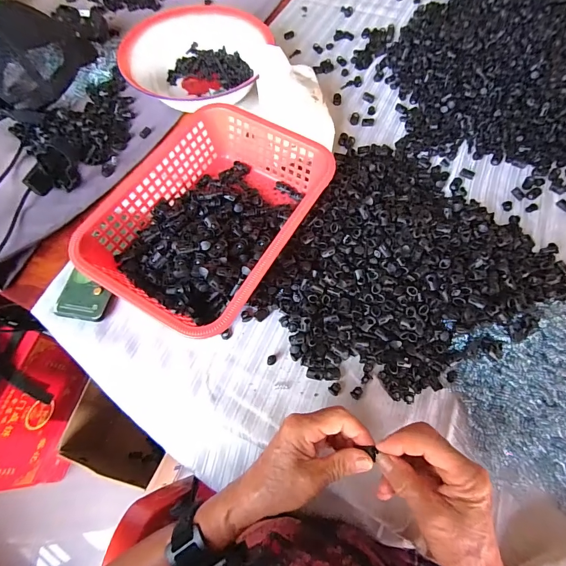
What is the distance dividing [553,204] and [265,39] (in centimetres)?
52.3

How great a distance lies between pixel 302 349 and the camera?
0.41m

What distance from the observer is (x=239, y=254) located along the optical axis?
1.408 feet

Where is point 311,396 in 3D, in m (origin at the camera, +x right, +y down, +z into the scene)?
(0.033, 0.134, 0.403)

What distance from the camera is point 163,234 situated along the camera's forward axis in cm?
45.3

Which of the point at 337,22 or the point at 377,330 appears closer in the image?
the point at 377,330

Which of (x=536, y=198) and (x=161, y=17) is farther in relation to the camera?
(x=161, y=17)

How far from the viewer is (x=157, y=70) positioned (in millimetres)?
624

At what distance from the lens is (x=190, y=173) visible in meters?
0.51

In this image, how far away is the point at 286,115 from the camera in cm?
52.2

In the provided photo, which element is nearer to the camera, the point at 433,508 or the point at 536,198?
the point at 433,508

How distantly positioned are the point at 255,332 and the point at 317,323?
0.257 feet

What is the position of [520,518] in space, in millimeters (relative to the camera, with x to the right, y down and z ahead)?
(241, 239, 344)

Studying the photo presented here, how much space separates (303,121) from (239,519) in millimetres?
498

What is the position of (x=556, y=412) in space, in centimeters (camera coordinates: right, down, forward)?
(29.0, 13.7, 35.8)

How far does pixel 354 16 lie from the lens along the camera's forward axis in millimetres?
690

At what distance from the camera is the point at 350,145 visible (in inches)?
21.59

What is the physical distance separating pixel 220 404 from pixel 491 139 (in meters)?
0.55

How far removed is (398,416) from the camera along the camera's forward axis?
1.254 ft

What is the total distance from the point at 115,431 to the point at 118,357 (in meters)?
0.52

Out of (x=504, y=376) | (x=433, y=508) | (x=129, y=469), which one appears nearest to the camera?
(x=433, y=508)

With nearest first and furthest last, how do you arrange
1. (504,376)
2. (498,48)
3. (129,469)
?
1. (504,376)
2. (498,48)
3. (129,469)

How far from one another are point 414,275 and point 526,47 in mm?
463
